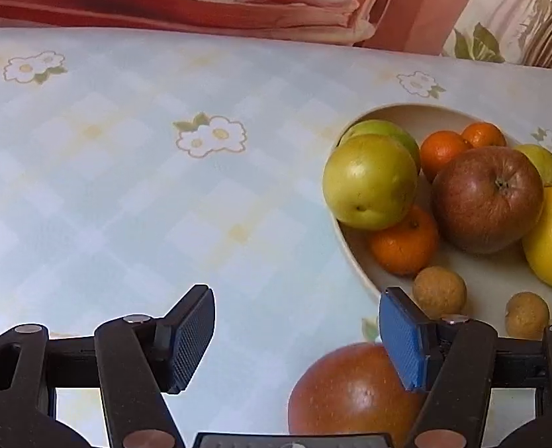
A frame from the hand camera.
camera-to-table at (38,182) distance (cm): 24.6
camera depth of the surface at (235,28) (cm): 46.6
